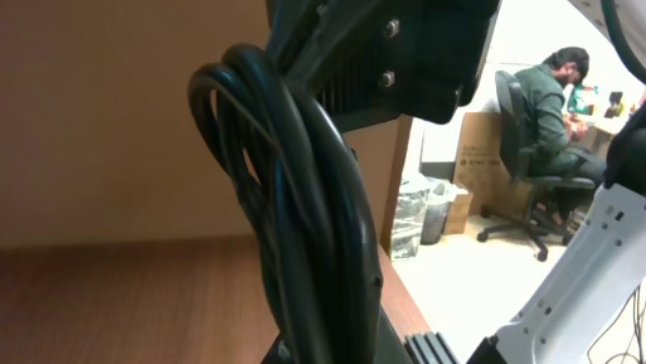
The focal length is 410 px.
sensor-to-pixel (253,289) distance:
29 in
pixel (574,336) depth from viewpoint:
14 in
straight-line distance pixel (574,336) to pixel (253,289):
20 in
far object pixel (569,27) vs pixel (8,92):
Pixel (569,27)
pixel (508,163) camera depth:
94 in
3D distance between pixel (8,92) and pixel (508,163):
92 in
